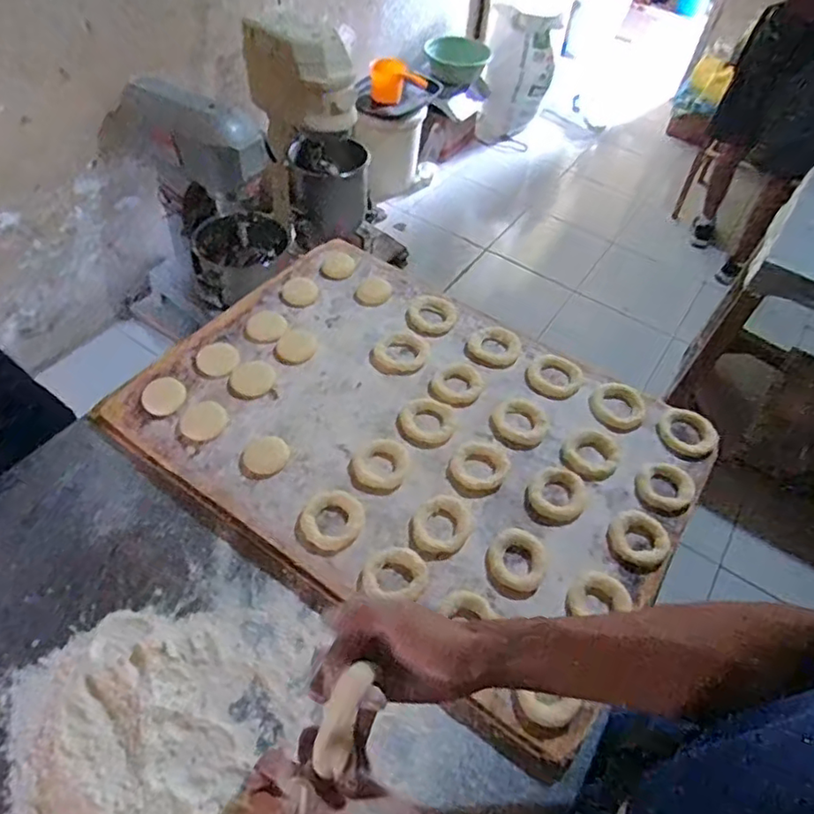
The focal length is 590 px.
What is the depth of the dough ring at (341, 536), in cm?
58.6
